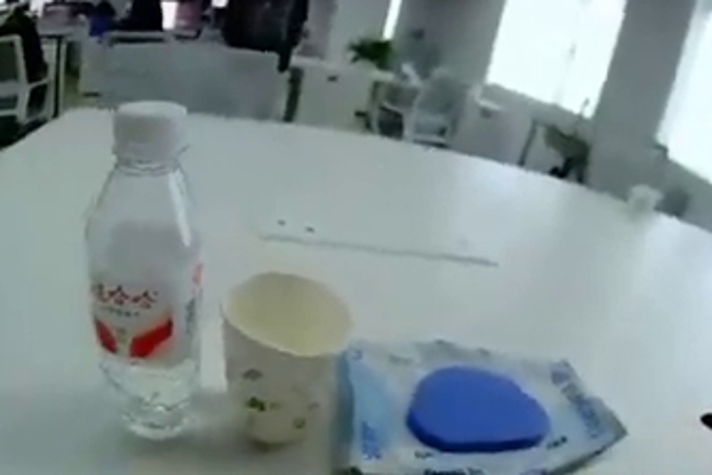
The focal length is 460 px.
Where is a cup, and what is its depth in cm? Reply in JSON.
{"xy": [287, 328], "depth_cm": 23.9}
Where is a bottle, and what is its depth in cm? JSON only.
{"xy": [140, 223], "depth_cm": 17.4}
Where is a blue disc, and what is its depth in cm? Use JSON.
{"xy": [467, 409], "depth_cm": 29.8}
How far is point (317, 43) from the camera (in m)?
4.725
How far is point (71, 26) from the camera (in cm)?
241.6
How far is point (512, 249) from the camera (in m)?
0.608
